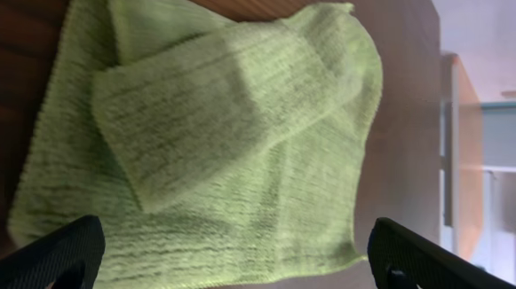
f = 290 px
Is my end effector aligned on the cloth at column 209, row 110 inside 4 centimetres? Reply YES or NO. YES
Depth reading at the cloth at column 209, row 110? Answer in centimeters. Answer in a sentence. From the lens, the cloth at column 209, row 110 is about 13.5 centimetres away.
